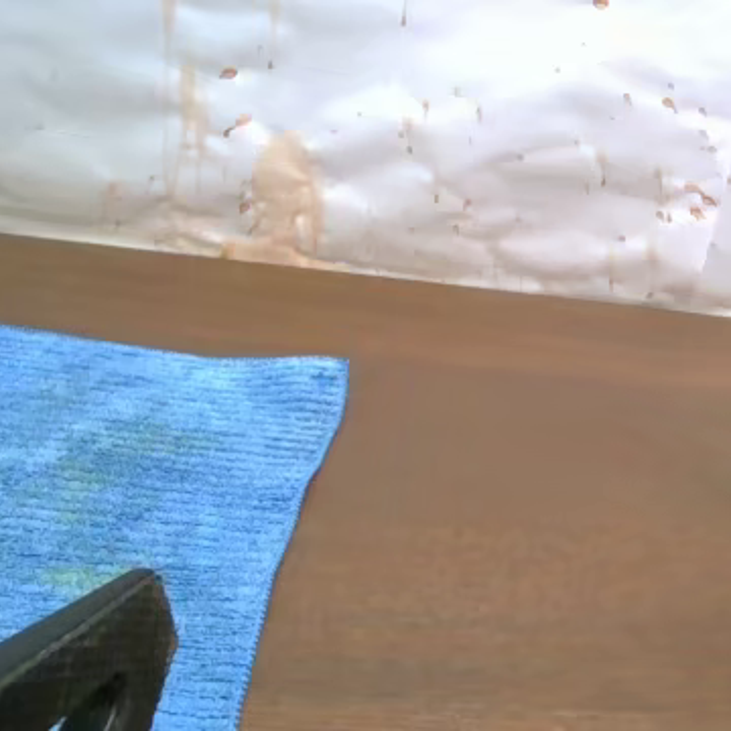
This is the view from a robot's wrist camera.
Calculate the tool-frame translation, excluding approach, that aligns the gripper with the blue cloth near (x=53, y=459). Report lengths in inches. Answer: left 9.1 inches / down 4.8 inches
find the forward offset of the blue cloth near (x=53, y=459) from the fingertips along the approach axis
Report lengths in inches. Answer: 7.9 inches
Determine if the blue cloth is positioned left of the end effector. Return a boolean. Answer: true
